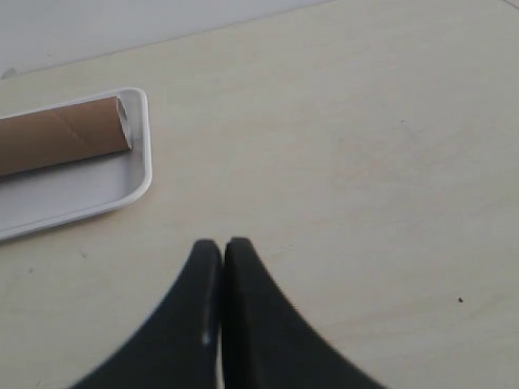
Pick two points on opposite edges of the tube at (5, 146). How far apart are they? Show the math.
Physical span ≈ 5.2 cm
Opposite edges: (0, 118), (11, 175)
Apparent span = sqrt((11 - 0)^2 + (175 - 118)^2) = 58 px
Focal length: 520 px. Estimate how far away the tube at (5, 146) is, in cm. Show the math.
Depth = focal length * physical span / apparent span = 520 * 5.2 / 58 = 46.6 cm
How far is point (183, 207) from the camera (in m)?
0.415
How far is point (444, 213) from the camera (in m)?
0.361
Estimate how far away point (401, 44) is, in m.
0.572
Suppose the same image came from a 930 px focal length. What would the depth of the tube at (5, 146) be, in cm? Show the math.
Depth = focal length * physical span / apparent span = 930 * 5.2 / 58 = 83.4 cm
